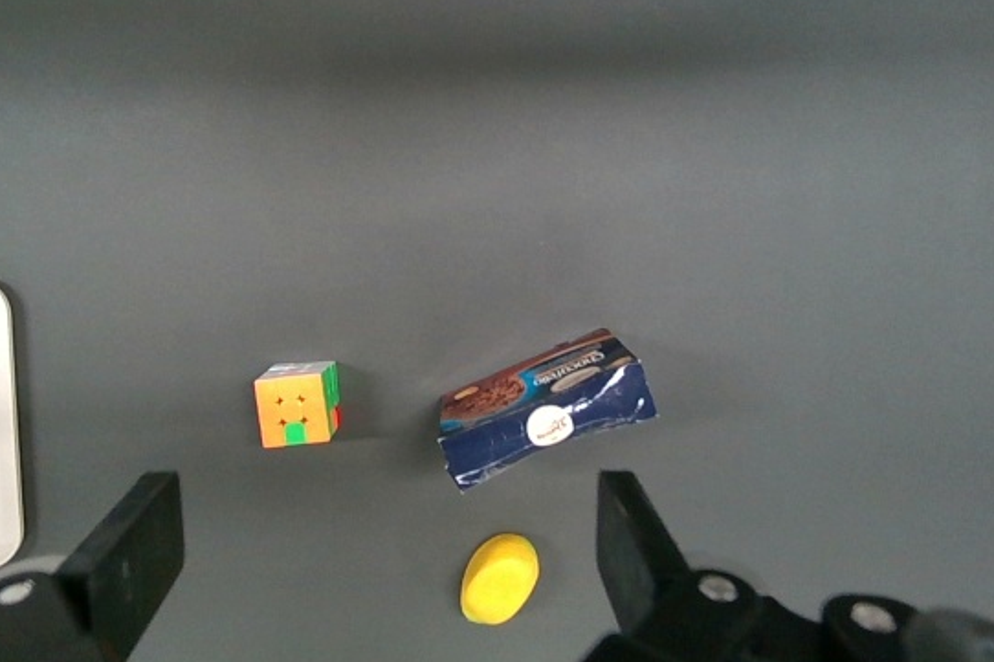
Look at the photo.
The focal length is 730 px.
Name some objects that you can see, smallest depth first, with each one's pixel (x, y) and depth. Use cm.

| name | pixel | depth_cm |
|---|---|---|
| toy puzzle cube | [298, 404] | 56.7 |
| yellow lemon | [501, 574] | 60.5 |

